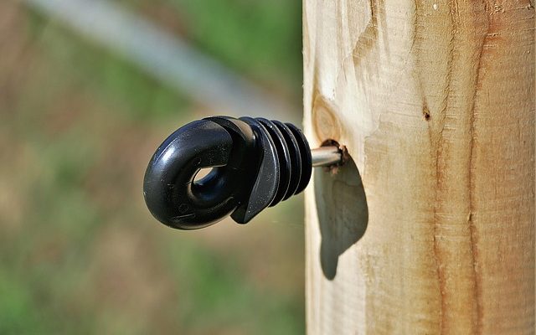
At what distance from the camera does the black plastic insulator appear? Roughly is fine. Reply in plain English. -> About 46 cm from the camera.
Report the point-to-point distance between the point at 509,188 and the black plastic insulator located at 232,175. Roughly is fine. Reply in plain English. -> Roughly 9 cm.
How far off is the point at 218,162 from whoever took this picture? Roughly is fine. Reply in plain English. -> Looks like 45 cm.
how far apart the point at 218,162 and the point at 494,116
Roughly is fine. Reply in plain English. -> Somewhere around 9 cm.
